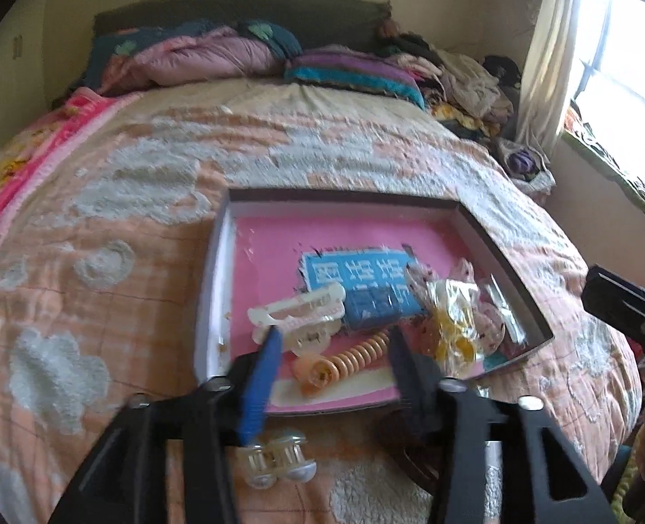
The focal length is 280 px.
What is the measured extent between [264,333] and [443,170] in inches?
19.16

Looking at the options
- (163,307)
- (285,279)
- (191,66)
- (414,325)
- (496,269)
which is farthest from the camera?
(191,66)

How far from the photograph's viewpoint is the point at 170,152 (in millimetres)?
385

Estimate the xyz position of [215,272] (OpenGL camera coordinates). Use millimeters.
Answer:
(-87, -8, -211)

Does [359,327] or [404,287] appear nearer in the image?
[359,327]

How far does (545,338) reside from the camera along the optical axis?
7.66 inches

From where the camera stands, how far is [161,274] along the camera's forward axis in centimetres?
22.4

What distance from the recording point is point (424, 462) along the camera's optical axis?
132 mm

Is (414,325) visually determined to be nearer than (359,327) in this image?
No

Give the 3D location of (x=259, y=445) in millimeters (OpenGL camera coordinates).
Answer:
(-37, -104, -129)

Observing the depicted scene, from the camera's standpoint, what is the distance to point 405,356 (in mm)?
93

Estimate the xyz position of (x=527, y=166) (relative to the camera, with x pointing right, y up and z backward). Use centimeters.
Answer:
(112.2, 53.6, -113.4)

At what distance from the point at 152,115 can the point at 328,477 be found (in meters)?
0.784

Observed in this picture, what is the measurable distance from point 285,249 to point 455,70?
5.875ft

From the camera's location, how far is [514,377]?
0.656ft

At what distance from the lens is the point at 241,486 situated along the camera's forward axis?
0.123 m

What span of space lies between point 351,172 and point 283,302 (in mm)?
287

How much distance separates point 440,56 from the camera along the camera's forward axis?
1.351 meters

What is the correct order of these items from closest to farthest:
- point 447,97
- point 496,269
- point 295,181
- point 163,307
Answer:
point 163,307 → point 496,269 → point 295,181 → point 447,97

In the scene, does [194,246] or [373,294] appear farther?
[194,246]

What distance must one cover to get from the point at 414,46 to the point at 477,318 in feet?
5.978

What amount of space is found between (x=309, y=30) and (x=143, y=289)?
74.56 inches

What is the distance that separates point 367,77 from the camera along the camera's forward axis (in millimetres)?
924
